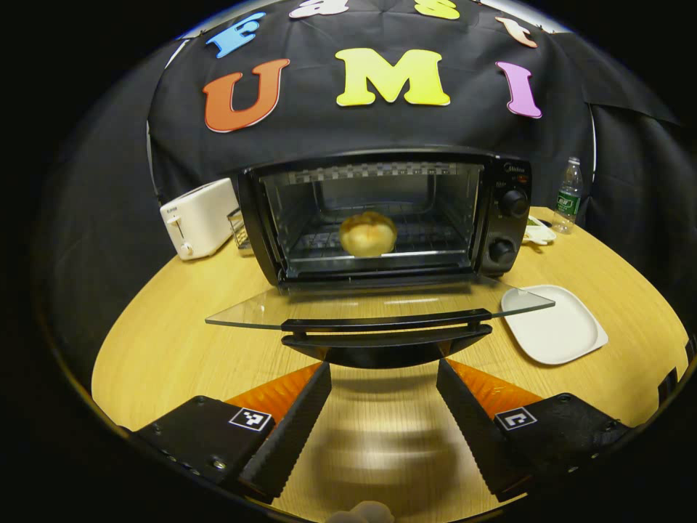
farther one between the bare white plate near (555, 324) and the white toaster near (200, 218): the white toaster
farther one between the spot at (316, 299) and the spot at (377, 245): the spot at (316, 299)
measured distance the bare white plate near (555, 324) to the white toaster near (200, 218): 61.6 centimeters
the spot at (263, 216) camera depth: 25.2 centimeters
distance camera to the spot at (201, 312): 30.2 centimeters
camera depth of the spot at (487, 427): 5.4 centimeters
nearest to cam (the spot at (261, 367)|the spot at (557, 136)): the spot at (261, 367)
